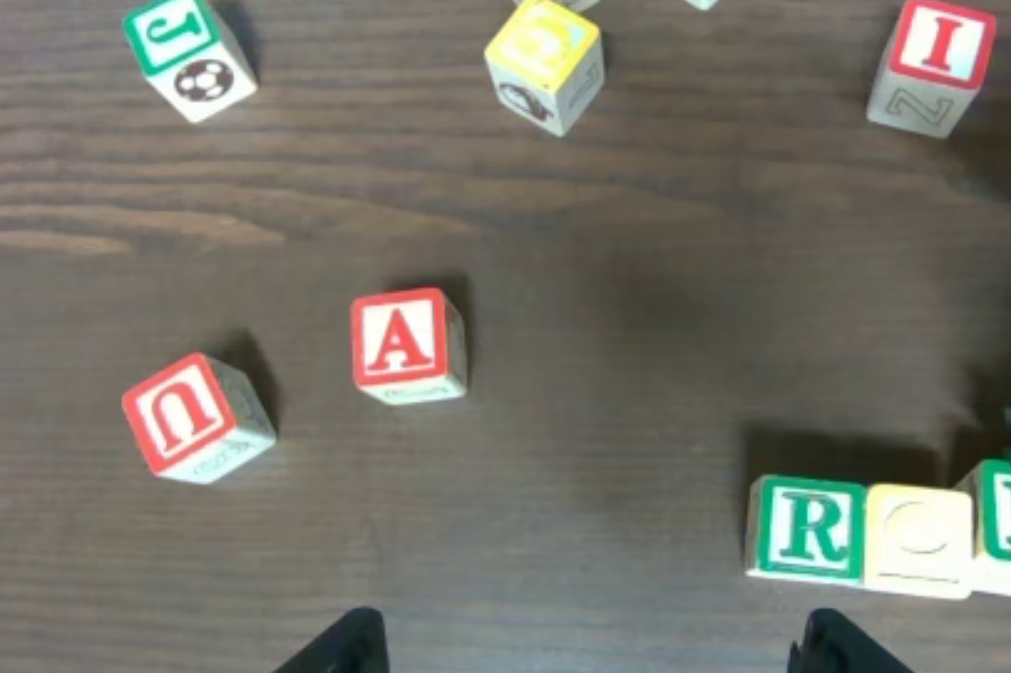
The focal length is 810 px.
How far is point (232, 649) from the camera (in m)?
0.27
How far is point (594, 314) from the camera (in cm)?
28.4
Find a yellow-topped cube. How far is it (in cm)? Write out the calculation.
Location: (542, 55)
Edges: (501, 32), (596, 95)
Span in the image = sqrt((596 - 501)**2 + (95 - 32)**2) = 114 px
True span ~ 4.1 cm
Distance from the camera = focal length * true span / span in the image = 810 * 4.1 / 114 = 29.1 cm
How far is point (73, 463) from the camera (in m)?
0.29
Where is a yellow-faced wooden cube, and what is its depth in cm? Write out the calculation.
Location: (917, 517)
Edges: (865, 541), (972, 541)
Span in the image = 972 - 865 = 107 px
True span ~ 3.0 cm
Distance from the camera = focal length * true span / span in the image = 810 * 3.0 / 107 = 22.7 cm
